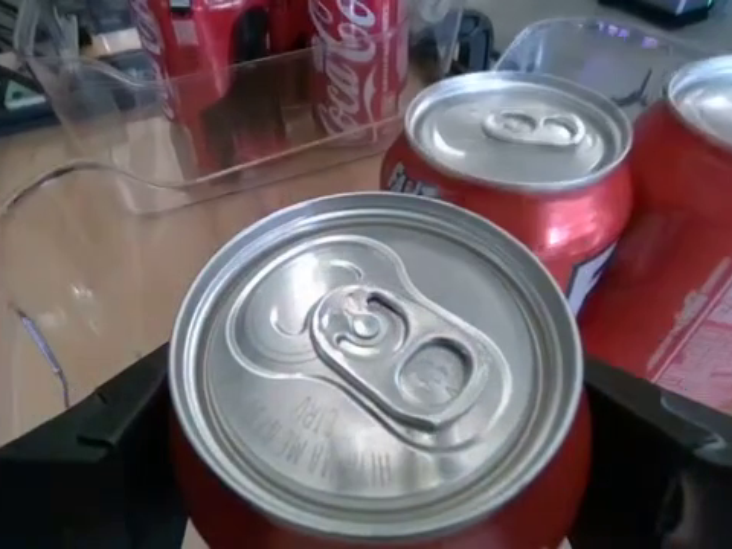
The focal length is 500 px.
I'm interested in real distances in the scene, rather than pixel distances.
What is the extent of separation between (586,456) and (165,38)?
0.915ft

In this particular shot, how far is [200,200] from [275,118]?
0.072 m

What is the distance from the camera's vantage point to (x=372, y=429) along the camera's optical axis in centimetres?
6.1

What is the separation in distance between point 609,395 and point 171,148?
0.293m

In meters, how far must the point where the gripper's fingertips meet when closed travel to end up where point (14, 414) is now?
0.167

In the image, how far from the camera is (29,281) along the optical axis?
9.70 inches

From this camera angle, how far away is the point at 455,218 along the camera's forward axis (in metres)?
0.078

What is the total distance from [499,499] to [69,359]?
0.708 ft

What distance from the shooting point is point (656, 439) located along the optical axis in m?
0.070

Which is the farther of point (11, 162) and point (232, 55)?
point (11, 162)

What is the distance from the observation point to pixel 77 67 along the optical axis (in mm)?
256

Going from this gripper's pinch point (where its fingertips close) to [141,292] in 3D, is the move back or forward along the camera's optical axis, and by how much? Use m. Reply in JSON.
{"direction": "forward", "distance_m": 0.130}

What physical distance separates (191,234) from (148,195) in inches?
2.00

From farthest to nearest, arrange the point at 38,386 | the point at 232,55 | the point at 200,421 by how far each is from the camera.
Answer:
the point at 232,55
the point at 38,386
the point at 200,421

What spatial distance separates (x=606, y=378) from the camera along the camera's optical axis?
0.277ft

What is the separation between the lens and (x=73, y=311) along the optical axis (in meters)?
0.232

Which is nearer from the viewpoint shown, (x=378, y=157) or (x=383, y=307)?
(x=383, y=307)

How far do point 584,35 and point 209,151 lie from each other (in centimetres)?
21.4

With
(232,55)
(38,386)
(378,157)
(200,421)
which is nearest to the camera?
(200,421)

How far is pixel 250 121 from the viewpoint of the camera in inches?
11.83

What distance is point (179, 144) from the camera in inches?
11.91

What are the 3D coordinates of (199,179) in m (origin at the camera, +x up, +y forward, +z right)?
(0.060, 0.302, -0.104)

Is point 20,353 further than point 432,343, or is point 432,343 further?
point 20,353

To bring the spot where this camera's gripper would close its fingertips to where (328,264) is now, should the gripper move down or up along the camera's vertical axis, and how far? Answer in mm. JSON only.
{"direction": "up", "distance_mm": 20}

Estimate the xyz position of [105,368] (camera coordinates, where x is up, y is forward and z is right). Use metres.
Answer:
(-0.042, 0.210, -0.115)

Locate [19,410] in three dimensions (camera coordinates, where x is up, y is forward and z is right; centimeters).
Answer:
(-5.6, 18.9, -14.2)

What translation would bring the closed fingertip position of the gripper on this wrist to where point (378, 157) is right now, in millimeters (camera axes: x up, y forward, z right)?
(92, 205, 7)
